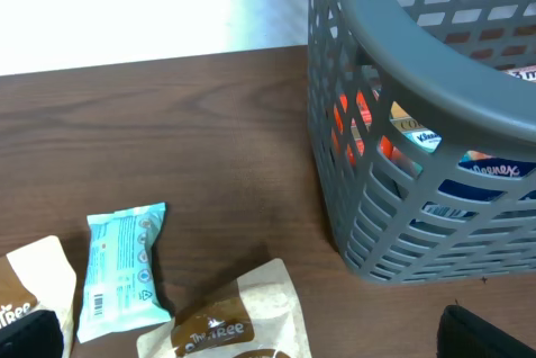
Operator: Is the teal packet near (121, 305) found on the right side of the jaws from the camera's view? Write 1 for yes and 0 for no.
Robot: 0
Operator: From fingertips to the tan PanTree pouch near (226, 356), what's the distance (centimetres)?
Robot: 21.0 cm
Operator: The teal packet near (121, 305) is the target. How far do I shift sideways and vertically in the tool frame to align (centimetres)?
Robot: 9.9 cm left, 15.4 cm down
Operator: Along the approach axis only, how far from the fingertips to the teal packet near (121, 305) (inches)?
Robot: 7.2 in
